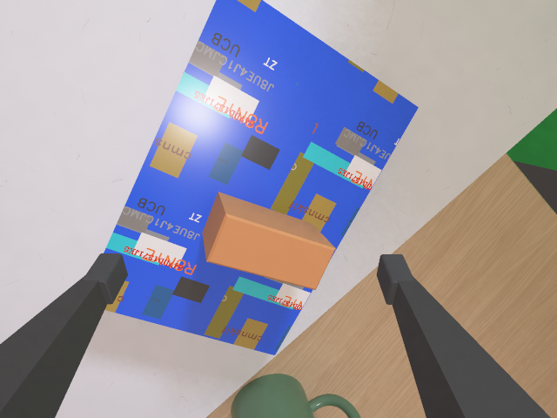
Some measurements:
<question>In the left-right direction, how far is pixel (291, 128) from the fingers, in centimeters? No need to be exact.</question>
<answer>Something like 2 centimeters right.</answer>
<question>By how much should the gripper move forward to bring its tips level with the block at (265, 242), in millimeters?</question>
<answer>I'd say 57 millimeters.</answer>
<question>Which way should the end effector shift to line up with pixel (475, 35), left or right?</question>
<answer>Confirmed: right.</answer>
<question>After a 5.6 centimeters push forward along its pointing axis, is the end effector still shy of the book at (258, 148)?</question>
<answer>Yes.</answer>
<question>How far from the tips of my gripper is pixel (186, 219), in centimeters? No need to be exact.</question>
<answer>My estimate: 11 centimeters.</answer>
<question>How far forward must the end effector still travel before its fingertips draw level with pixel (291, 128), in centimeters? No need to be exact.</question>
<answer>Pixel (291, 128) is 12 centimeters ahead.</answer>
